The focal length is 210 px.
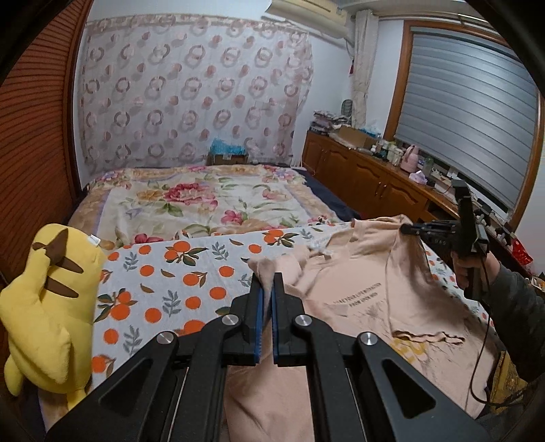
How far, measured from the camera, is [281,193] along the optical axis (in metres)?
1.129

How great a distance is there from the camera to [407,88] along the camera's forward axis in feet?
4.409

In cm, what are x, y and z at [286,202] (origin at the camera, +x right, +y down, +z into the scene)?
(9.4, -13.4, 104.8)

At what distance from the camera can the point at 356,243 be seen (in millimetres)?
363

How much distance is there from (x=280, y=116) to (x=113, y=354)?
216.6 cm

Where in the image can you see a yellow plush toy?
(47,306)

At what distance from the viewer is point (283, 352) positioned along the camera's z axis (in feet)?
0.218

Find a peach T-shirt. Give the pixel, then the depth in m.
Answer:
[357,295], 0.273 m

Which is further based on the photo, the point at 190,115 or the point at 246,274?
the point at 190,115

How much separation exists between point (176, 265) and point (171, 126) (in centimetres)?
176.5

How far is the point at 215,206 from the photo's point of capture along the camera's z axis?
87.5 centimetres

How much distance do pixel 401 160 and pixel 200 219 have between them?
1667mm

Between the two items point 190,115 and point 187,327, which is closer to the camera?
point 187,327

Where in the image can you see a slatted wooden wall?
(34,136)

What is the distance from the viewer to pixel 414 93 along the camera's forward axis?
1.296m

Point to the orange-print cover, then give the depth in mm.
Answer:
[177,272], 259 mm

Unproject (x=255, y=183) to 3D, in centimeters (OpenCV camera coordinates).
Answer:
(-6.5, -26.2, 118.1)

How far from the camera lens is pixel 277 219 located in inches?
34.57

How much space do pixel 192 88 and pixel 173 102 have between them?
0.199 metres

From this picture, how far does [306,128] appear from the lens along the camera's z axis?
83.16 inches

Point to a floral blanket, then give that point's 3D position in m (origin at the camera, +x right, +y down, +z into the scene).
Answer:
(204,200), at (-0.279, -0.128, 0.912)
